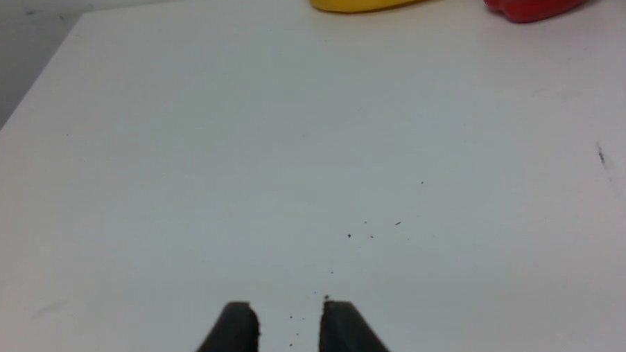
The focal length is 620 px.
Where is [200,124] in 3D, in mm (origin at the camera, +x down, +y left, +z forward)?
(-34, 74, 408)

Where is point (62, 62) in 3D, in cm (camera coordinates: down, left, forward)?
(-9.2, 20.3, 50.1)

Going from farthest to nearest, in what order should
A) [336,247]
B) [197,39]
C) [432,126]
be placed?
1. [197,39]
2. [432,126]
3. [336,247]

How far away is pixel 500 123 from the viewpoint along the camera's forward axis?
367 millimetres

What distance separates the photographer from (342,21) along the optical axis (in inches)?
18.98

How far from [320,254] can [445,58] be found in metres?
0.184

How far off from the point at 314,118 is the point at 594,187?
0.533 ft

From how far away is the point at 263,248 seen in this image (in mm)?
318

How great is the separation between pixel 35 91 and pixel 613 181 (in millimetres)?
398

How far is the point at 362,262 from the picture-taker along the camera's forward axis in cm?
30.2

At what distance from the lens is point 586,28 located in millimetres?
427

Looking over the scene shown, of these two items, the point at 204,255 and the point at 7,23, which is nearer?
the point at 204,255

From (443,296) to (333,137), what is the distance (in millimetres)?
131

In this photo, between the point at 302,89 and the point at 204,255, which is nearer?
the point at 204,255

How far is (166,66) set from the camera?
1.540 ft

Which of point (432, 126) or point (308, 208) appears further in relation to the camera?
point (432, 126)

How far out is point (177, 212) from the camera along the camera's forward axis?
34.7 centimetres

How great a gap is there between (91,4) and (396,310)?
42.8cm

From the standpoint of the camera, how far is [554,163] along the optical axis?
336 mm

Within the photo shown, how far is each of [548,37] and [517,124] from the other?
0.095m

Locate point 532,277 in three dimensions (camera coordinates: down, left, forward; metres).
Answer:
(0.045, -0.097, 0.283)

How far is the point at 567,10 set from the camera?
44.6cm

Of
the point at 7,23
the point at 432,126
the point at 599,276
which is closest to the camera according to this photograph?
the point at 599,276
